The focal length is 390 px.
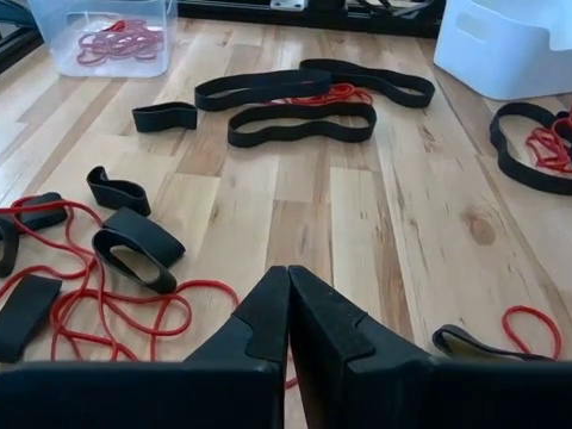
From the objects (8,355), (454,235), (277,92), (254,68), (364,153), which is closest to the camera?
(8,355)

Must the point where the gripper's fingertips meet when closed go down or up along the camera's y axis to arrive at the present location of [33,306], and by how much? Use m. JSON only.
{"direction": "down", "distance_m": 0.028}

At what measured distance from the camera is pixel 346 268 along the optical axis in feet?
0.828

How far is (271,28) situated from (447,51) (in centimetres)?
24.6

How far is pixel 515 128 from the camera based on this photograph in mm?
407

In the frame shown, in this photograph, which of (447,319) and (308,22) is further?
(308,22)

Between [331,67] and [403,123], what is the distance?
0.404 ft

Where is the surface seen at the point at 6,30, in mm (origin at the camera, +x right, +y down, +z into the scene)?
(-361, -238, 468)

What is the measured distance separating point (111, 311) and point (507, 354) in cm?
21.8

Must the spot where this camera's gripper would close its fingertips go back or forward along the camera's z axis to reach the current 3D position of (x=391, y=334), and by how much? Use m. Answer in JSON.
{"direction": "back", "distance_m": 0.042}

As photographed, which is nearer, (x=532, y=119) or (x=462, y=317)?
(x=462, y=317)

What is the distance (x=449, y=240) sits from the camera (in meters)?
0.281

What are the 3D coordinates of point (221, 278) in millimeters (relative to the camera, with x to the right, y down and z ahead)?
(-41, 39, 236)

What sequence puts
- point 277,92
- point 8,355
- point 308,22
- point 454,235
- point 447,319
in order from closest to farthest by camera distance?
point 8,355
point 447,319
point 454,235
point 277,92
point 308,22

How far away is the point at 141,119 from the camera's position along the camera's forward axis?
33.5 centimetres

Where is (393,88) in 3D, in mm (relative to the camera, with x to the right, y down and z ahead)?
(115, -135, 426)

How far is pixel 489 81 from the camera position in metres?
0.441

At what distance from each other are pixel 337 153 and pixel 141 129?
178mm

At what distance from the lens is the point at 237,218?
0.276 metres

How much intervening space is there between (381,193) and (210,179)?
0.136 meters

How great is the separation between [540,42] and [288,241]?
0.335 metres

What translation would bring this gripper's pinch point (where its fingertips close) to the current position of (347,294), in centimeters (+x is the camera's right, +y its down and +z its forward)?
(3.5, 2.9, 12.8)

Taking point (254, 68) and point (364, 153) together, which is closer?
point (364, 153)

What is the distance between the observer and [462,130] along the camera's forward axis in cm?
39.6

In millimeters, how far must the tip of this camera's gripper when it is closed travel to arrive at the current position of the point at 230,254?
146

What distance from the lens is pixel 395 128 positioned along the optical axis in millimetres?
387

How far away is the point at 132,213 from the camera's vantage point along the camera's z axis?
0.246m
